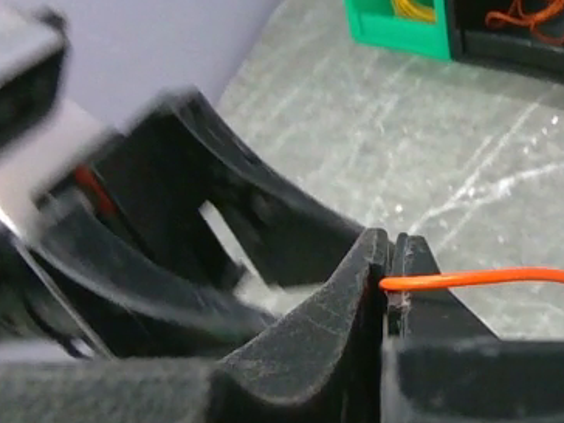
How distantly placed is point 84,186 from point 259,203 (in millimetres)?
68

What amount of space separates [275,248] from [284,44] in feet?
1.549

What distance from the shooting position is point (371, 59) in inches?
24.73

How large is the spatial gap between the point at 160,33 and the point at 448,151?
360mm

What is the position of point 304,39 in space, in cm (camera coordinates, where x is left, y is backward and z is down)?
(-2.5, -71.2, -18.2)

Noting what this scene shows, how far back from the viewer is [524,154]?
0.473 meters

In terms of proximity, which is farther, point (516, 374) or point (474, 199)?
point (474, 199)

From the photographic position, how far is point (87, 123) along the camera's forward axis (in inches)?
10.76

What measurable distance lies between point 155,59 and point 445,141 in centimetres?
35.3

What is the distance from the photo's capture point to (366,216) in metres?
0.563

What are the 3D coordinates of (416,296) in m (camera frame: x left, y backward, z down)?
(-0.021, -0.102, 0.013)

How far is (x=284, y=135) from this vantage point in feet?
2.221

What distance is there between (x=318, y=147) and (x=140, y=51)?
23.0 cm

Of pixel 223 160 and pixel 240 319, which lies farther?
pixel 223 160

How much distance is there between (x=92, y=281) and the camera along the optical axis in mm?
235

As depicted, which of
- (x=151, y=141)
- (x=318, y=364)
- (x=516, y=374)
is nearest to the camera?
(x=516, y=374)

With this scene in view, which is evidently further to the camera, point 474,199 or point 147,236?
point 474,199

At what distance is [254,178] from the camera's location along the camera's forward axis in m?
0.291

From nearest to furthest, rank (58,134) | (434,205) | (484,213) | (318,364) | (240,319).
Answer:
(318,364)
(240,319)
(58,134)
(484,213)
(434,205)

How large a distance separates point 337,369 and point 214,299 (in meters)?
0.172

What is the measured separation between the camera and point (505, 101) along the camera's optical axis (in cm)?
50.2

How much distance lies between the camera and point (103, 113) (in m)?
0.734

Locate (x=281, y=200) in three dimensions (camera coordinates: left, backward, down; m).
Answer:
(-0.001, -0.287, -0.005)
